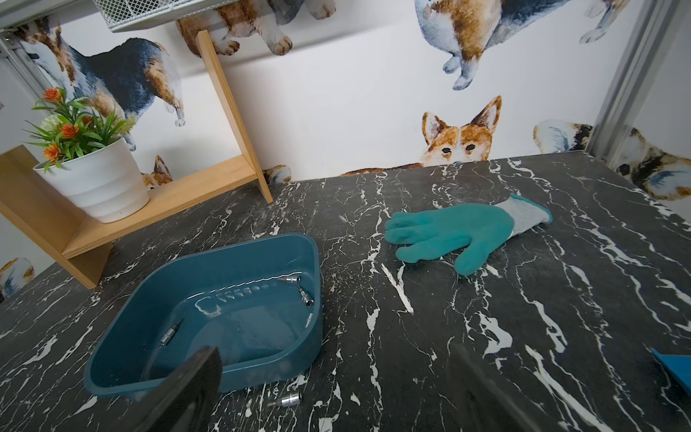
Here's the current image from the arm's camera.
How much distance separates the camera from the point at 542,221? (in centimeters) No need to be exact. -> 34cm.
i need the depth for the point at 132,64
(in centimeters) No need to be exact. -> Estimated at 56cm.
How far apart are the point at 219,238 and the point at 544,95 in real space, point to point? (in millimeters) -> About 679mm.
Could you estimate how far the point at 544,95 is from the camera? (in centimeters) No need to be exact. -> 46cm from the camera.
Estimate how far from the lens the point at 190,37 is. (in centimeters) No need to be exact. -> Estimated at 51cm.
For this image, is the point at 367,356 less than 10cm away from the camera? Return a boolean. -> false
